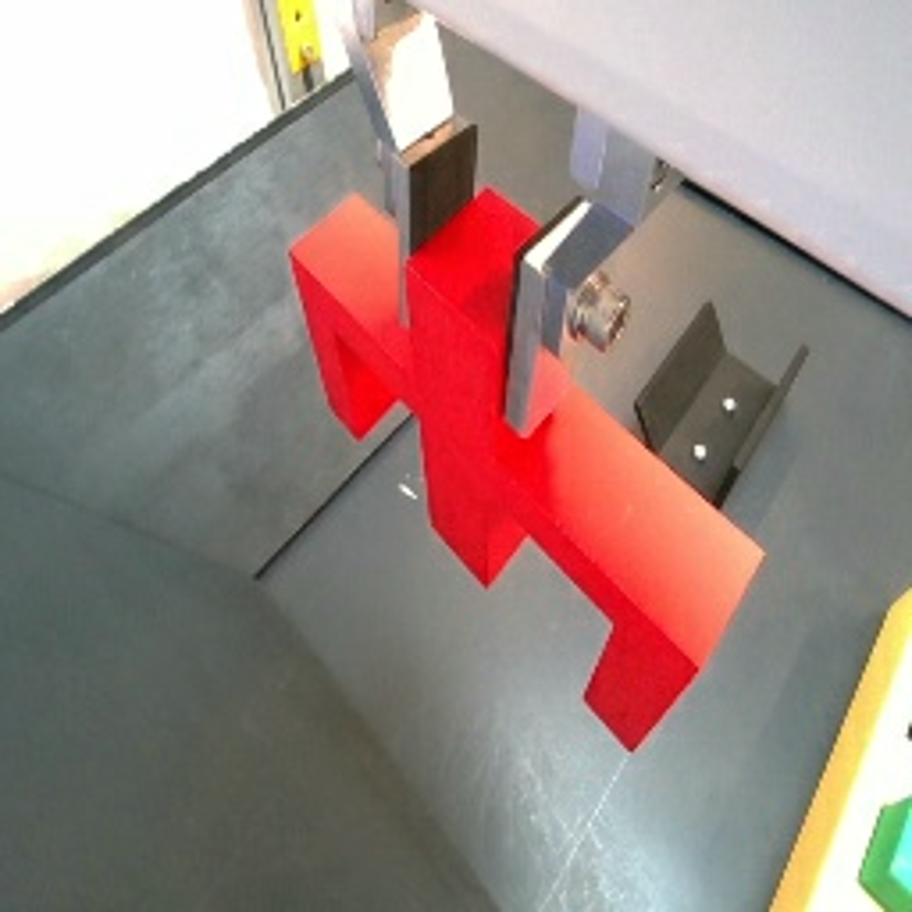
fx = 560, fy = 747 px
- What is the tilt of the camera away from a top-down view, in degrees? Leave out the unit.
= 36
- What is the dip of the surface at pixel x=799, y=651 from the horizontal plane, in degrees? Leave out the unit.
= 0
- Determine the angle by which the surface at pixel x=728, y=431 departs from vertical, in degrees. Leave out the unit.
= 90
